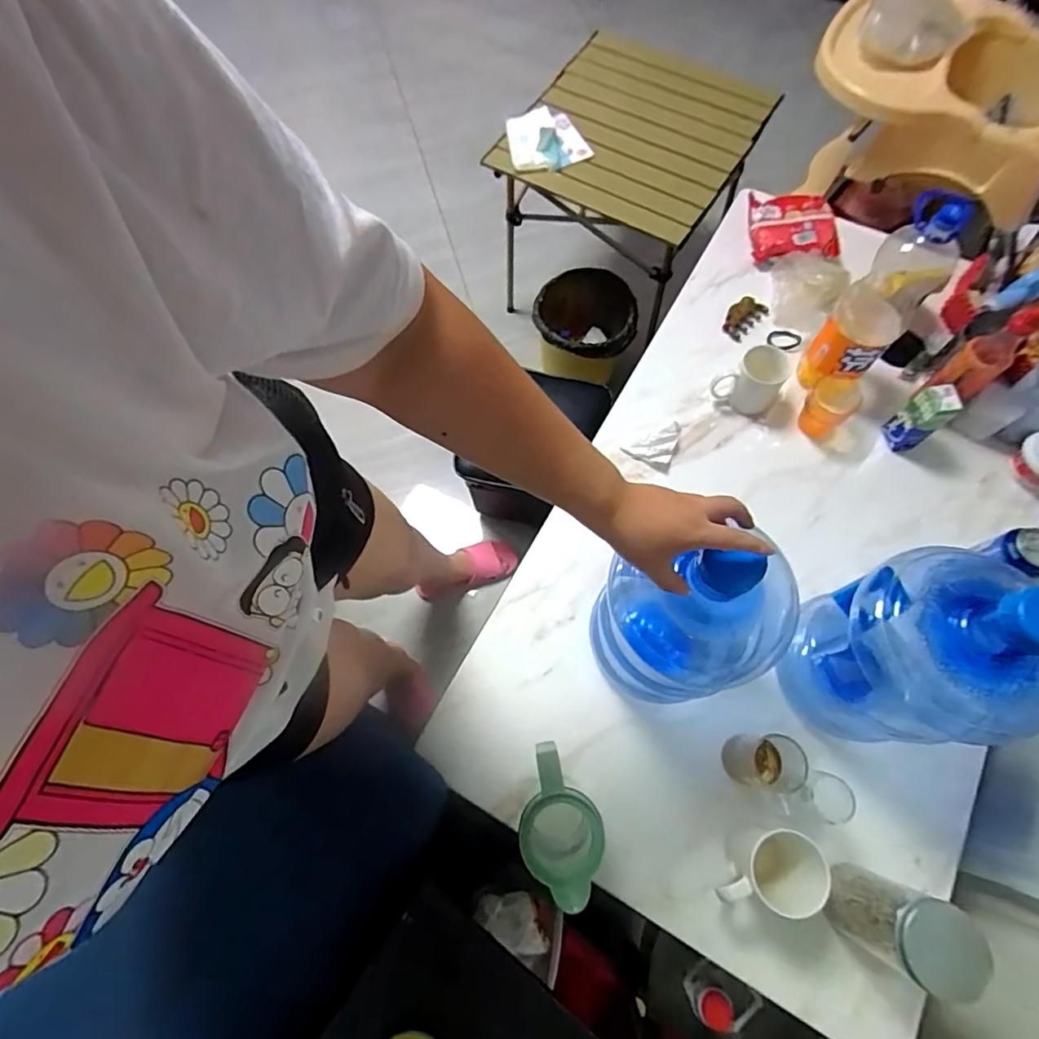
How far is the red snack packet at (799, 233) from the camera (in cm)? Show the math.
Edges: (747, 229), (837, 229)
Actual size ≈ 17.7 cm
Size in the image = 837 − 747 = 90 px
Focal length ≈ 540 px
Distance = focal length × actual size / size in the image = 540 × 17.7 / 90 = 106.2 cm
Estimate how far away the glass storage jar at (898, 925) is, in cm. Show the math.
Edges: (830, 869), (989, 983)
Actual size ≈ 21.8 cm
Size in the image = √((989 − 830)² + (983 − 869)²) = 196 px
Distance = focal length × actual size / size in the image = 540 × 21.8 / 196 = 60.1 cm
